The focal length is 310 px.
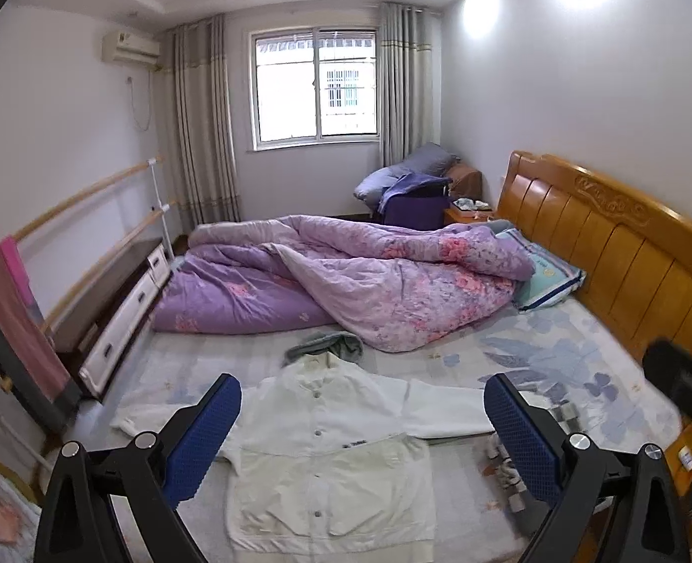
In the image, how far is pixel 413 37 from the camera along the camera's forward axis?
92.48 inches

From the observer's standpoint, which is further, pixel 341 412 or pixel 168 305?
pixel 168 305

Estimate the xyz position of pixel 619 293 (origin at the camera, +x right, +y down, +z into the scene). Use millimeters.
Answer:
(1139, 38, 898)

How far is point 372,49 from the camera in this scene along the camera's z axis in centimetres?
259.3

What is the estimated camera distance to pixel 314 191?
3.225 meters

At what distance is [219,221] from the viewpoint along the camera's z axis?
3200 mm

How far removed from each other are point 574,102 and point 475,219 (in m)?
1.144

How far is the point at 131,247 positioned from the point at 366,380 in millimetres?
2450

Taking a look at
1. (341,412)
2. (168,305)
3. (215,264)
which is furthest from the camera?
(215,264)

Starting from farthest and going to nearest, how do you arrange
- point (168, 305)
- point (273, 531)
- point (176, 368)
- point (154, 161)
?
1. point (154, 161)
2. point (168, 305)
3. point (176, 368)
4. point (273, 531)

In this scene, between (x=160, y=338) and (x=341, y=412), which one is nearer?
(x=341, y=412)

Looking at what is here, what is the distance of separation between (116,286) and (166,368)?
121.2cm

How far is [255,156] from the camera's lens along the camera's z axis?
299.0 centimetres

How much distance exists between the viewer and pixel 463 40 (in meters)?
2.019

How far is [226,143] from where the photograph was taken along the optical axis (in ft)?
9.131

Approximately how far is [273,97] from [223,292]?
2562 mm

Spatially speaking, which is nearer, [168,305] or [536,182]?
[168,305]

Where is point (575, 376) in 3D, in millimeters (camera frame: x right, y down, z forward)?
(811, 332, 828)

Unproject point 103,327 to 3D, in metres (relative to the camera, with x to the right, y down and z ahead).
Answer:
(-1.522, 0.263, 1.449)

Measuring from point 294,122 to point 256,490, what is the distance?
3254mm

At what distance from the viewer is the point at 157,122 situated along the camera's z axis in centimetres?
249.8

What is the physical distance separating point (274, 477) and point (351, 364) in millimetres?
446

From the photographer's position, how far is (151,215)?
2247 mm
